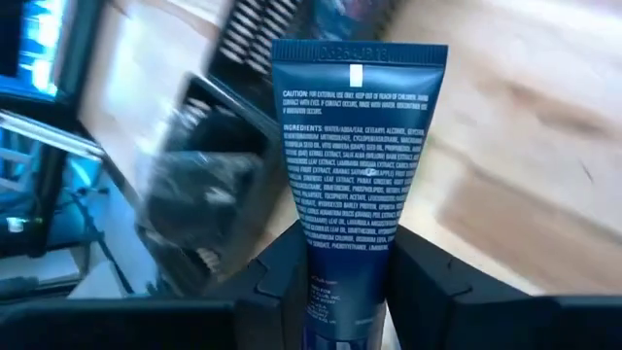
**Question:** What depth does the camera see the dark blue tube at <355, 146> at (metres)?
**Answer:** 0.081 m

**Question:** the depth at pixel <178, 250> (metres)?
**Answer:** 0.279 m

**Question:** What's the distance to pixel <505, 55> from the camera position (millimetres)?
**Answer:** 174 mm

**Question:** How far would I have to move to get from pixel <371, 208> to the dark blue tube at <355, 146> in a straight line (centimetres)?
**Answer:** 1.7 cm

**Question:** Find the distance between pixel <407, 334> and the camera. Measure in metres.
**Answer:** 0.078 m

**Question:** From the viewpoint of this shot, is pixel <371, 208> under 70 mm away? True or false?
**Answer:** False

